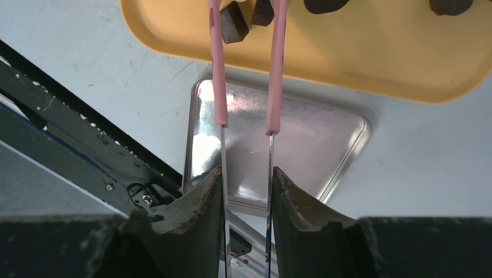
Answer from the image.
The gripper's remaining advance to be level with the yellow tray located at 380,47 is 113 mm.
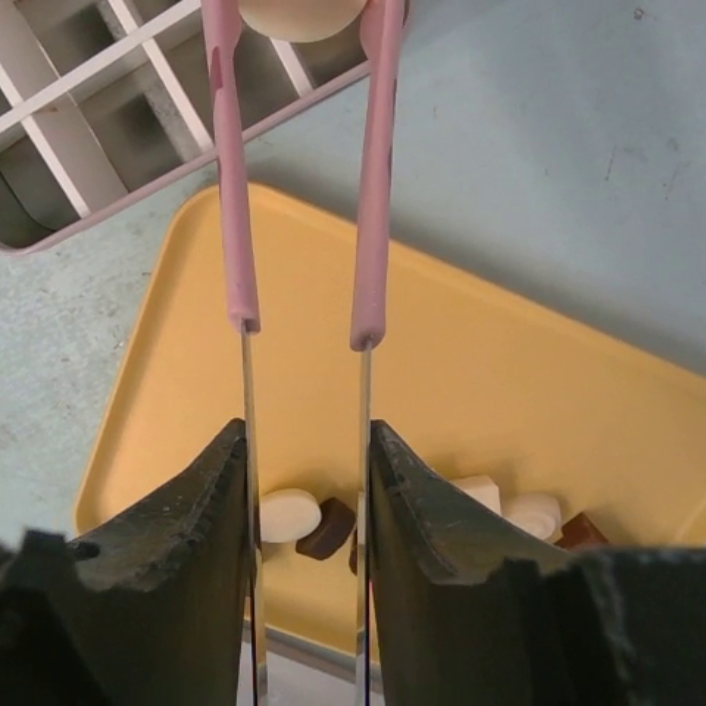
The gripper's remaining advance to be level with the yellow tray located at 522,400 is 99 mm.
